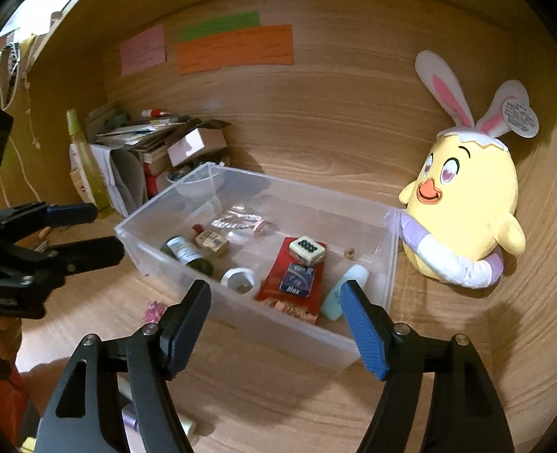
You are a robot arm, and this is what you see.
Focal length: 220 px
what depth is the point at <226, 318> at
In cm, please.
about 19.0 centimetres

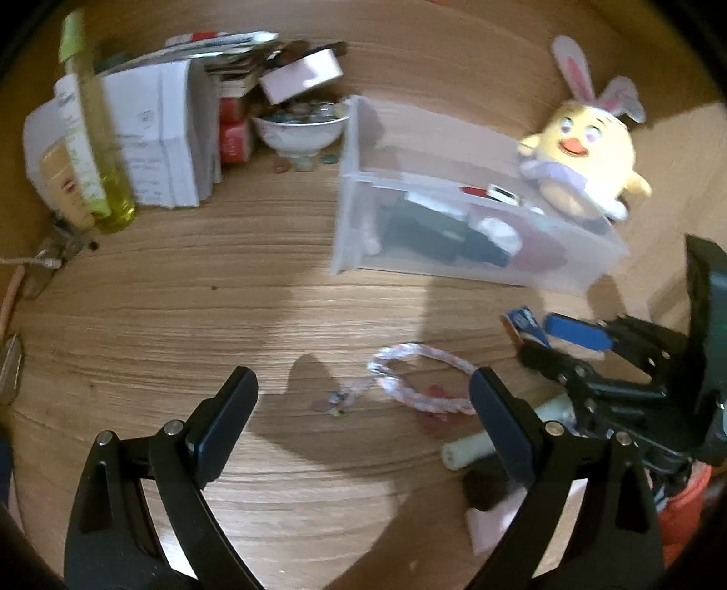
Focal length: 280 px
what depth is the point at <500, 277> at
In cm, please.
about 20.4 centimetres

